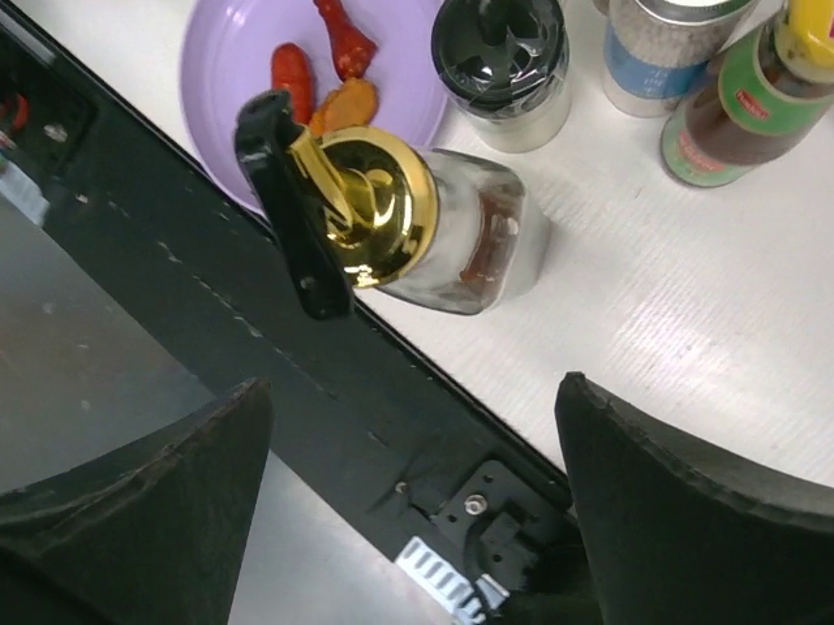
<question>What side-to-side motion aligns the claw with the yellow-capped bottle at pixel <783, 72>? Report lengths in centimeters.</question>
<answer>11.5 centimeters right.</answer>
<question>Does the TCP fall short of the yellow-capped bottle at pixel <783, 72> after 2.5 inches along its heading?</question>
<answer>Yep</answer>
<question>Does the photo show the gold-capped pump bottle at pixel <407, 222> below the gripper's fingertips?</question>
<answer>Nope.</answer>
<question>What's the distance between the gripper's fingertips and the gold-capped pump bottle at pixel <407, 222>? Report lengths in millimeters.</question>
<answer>It measures 49 millimeters.</answer>
